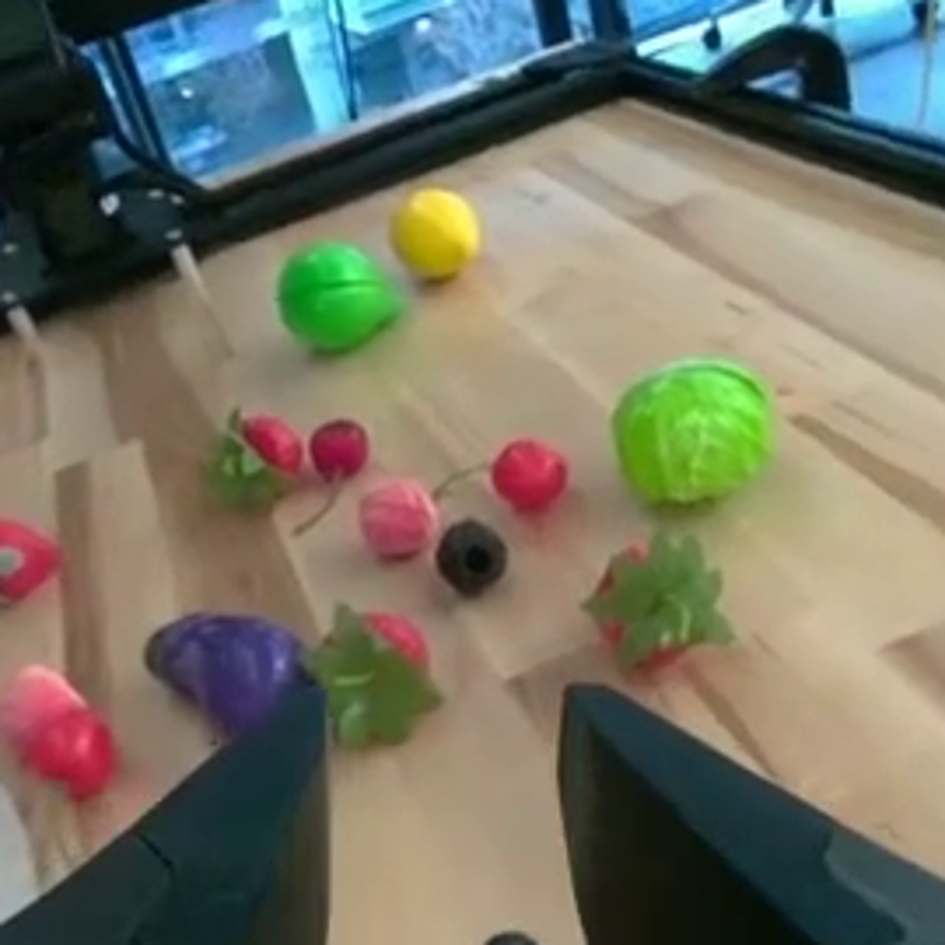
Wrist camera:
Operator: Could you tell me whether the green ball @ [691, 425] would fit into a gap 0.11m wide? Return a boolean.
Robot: true
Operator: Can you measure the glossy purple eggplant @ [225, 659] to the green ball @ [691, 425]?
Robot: 0.159m
